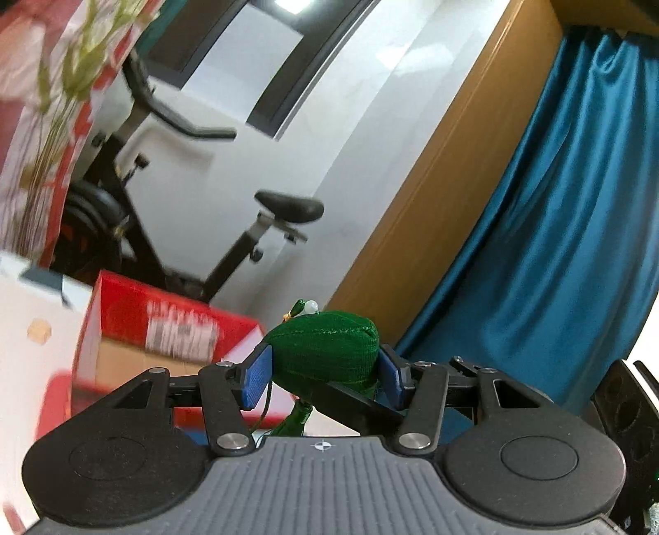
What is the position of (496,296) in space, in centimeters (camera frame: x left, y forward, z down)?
(-38.8, 62.1, 4.2)

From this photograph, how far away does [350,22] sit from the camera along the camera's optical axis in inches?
45.13

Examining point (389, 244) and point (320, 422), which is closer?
point (320, 422)

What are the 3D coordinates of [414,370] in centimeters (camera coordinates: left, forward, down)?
(-3.3, 10.6, 3.4)

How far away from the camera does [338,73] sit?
3.824 ft

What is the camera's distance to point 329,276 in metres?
1.048

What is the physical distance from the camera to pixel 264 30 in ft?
3.521

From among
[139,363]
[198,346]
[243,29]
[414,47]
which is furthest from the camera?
[414,47]

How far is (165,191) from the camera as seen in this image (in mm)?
1113

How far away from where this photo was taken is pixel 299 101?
3.859ft

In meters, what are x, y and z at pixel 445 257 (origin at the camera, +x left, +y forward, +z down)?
(-0.409, 0.994, -0.070)

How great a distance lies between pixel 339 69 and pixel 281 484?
1.481 m

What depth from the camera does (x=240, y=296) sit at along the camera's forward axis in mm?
1465

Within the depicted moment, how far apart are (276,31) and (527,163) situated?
1236 millimetres

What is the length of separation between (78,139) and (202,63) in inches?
30.41

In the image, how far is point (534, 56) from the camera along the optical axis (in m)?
0.735

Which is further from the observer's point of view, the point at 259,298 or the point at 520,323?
the point at 259,298

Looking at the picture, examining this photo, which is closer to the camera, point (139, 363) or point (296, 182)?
point (139, 363)

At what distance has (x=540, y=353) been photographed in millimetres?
515

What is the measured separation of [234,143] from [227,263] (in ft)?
1.682

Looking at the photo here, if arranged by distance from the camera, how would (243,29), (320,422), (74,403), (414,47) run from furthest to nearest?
(414,47) → (243,29) → (320,422) → (74,403)

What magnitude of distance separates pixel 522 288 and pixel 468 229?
0.455 metres

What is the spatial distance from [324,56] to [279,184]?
0.683 m
